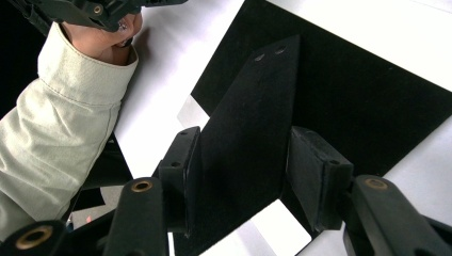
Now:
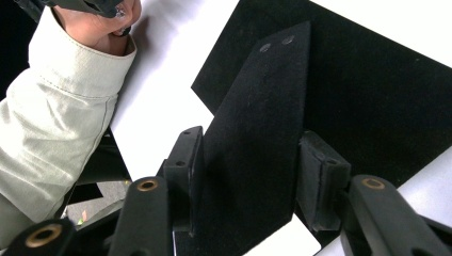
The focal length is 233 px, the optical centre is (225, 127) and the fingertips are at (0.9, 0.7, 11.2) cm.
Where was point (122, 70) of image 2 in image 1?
[124, 79]
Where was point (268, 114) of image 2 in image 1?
[261, 112]
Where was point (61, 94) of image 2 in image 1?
[67, 102]
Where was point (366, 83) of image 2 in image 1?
[348, 90]
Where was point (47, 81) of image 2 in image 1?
[55, 91]
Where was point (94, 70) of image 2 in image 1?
[98, 80]
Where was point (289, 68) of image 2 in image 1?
[280, 74]
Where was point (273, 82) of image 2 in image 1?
[266, 85]
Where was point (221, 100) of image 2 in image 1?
[218, 102]
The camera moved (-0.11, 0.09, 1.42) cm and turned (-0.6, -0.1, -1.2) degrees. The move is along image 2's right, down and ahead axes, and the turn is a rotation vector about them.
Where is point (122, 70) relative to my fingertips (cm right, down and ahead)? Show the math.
Match in image 1: (124, 79)
Lens distortion: small
Corrected for the turn = (124, 79) rotated by (0.6, 0.1, 1.2) degrees = (125, 74)
Parallax in y = 74 - 70 = 4 px, too small to triangulate
Estimated depth ≈ 25.7 cm
Right of the camera = (x - centre x) * depth / focal length = (122 - 225) * 25.7 / 233 = -11.4 cm
Down from the camera = (y - centre y) * depth / focal length = (70 - 127) * 25.7 / 233 = -6.3 cm
From the fingertips = (right, down, depth) - fingertips = (-11.4, -6.3, 25.7) - (0.9, 0.7, 11.2) = (-12.3, -7.0, 14.5) cm
Between the fingers? no
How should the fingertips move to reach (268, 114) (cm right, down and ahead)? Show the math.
Match in image 1: (261, 112)
Lens distortion: small
Corrected for the turn = (261, 112) rotated by (0.6, 0.1, 1.2) degrees = (262, 110)
Parallax in x = 262 - 268 = -6 px, too small to triangulate
Estimated depth ≈ 9.8 cm
Right of the camera = (x - centre x) * depth / focal length = (268 - 225) * 9.8 / 233 = 1.8 cm
Down from the camera = (y - centre y) * depth / focal length = (114 - 127) * 9.8 / 233 = -0.5 cm
From the fingertips = (right, down, depth) - fingertips = (1.8, -0.5, 9.8) - (0.9, 0.7, 11.2) = (0.9, -1.2, -1.4) cm
Between the fingers? maybe
